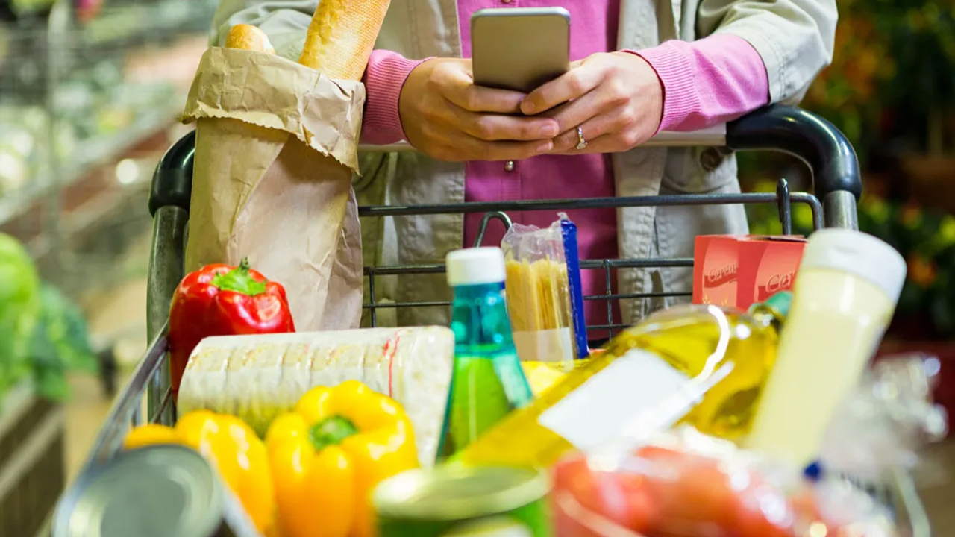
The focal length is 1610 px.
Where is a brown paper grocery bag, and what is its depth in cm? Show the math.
Location: (279, 180)
Edges: (241, 50), (323, 329)
Size in the image = √((323 - 241)² + (329 - 50)²) = 291 px
Real size ≈ 21.4 cm
Depth = focal length × real size / size in the image = 1610 × 21.4 / 291 = 118.4 cm
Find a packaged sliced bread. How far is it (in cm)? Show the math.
Location: (323, 363)
Edges: (183, 374), (451, 371)
Size in the image = √((451 - 183)² + (374 - 371)²) = 268 px
Real size ≈ 16.9 cm
Depth = focal length × real size / size in the image = 1610 × 16.9 / 268 = 101.5 cm
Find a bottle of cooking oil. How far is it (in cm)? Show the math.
Location: (647, 385)
Edges: (457, 459), (784, 316)
Size in the image = √((784 - 457)² + (459 - 316)²) = 357 px
Real size ≈ 20.9 cm
Depth = focal length × real size / size in the image = 1610 × 20.9 / 357 = 94.3 cm
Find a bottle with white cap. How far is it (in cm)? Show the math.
Location: (825, 338)
Edges: (777, 457), (869, 235)
Size in the image = √((869 - 777)² + (457 - 235)²) = 240 px
Real size ≈ 13.4 cm
Depth = focal length × real size / size in the image = 1610 × 13.4 / 240 = 89.9 cm
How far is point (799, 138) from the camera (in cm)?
129.3
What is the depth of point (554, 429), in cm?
92.4
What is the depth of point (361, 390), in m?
0.99
